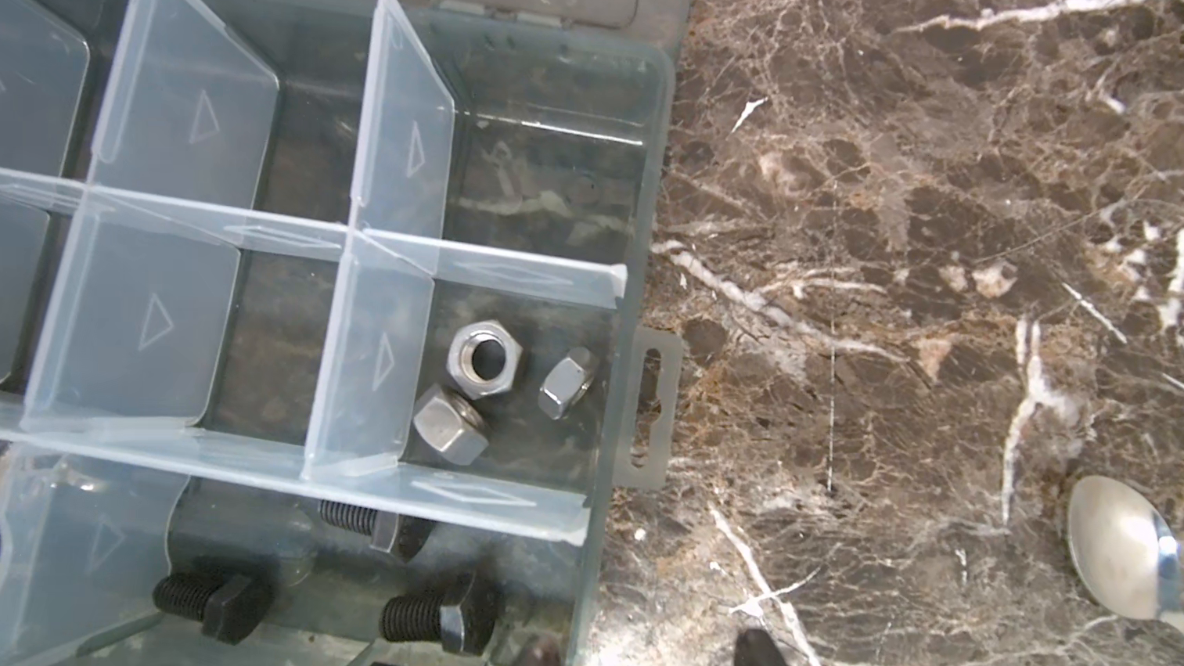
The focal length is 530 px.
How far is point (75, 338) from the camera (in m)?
0.142
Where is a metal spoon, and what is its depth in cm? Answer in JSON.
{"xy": [1126, 552], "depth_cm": 17.7}
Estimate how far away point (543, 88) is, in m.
0.180
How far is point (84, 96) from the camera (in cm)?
19.9
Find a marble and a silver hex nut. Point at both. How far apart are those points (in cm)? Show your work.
Marble: pixel (1027, 250), depth ~ 19.9 cm
Silver hex nut: pixel (448, 422), depth ~ 16.6 cm
Difference across the image ~ 21.4 cm
Depth difference = 19.9 - 16.6 = 3.3 cm
Straight-line distance = sqrt(difference across the image**2 + depth difference**2) = sqrt(21.4**2 + 3.3**2) = 21.7 cm
